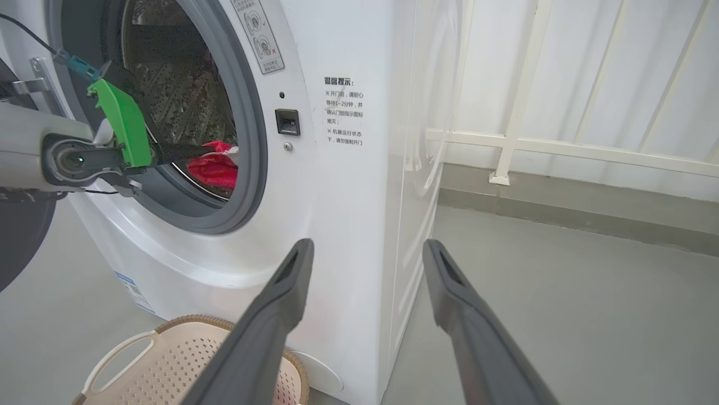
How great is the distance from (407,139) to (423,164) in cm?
13.3

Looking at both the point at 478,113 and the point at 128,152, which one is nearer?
the point at 128,152

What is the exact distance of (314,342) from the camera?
1.315 feet

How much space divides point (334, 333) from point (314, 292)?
7.2 centimetres

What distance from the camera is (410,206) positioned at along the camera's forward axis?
13.86 inches

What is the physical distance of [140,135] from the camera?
297 millimetres

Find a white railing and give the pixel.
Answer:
[562,145]

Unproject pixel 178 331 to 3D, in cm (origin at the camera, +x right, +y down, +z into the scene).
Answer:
(-31.9, 19.0, 48.4)

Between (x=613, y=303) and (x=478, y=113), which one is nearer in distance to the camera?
(x=613, y=303)

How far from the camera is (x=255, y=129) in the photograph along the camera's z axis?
10.73 inches

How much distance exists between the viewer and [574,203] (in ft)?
3.229

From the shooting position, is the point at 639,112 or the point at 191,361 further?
the point at 639,112

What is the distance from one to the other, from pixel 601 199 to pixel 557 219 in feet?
0.652

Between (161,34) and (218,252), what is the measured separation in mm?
443

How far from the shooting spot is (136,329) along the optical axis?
2.085ft

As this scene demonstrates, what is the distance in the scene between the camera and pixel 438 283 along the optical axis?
0.089 metres

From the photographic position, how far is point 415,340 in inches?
23.81

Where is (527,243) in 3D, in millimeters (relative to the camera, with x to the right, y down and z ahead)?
(572, 64, 916)
